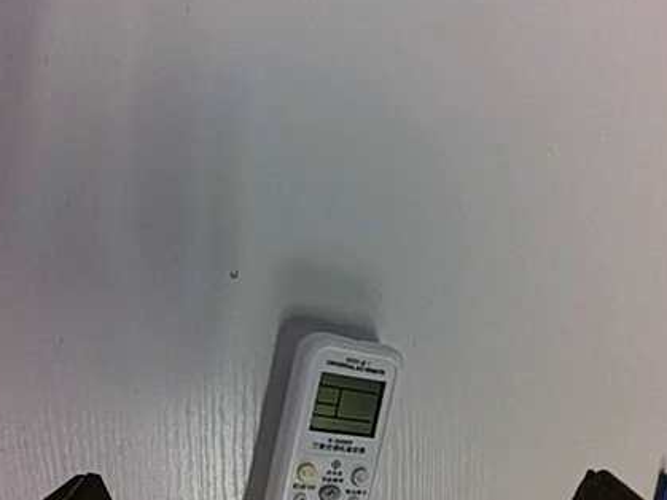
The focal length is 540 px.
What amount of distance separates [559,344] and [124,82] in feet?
0.900

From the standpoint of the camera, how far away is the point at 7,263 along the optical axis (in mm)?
195

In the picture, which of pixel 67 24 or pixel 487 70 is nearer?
pixel 67 24

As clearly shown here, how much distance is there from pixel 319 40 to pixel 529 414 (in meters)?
0.235

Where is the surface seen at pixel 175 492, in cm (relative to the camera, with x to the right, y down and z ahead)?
(-6.9, 10.7, 21.5)

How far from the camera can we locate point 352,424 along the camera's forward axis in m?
0.228

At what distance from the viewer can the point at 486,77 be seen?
0.293m

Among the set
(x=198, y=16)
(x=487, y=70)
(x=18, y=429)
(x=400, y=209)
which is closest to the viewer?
(x=18, y=429)

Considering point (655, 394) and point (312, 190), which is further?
point (655, 394)

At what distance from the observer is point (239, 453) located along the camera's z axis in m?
0.228

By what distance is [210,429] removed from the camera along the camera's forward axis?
224 mm

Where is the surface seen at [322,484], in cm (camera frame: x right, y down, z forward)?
(-0.5, 10.2, 22.0)

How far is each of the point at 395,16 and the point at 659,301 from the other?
272 mm

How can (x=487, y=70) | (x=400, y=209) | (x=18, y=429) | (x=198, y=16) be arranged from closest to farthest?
(x=18, y=429)
(x=198, y=16)
(x=400, y=209)
(x=487, y=70)

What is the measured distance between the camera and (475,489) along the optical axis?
0.274m

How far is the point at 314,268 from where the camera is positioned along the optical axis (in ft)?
0.808

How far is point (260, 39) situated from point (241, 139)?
0.168 feet

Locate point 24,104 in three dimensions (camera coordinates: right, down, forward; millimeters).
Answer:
(-132, -61, 200)

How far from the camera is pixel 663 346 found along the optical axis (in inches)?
13.57

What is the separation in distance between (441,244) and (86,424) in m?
0.189

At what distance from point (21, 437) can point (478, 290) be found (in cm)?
23.2

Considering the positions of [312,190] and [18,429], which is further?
[312,190]

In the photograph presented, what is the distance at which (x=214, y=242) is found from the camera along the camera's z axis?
0.752ft
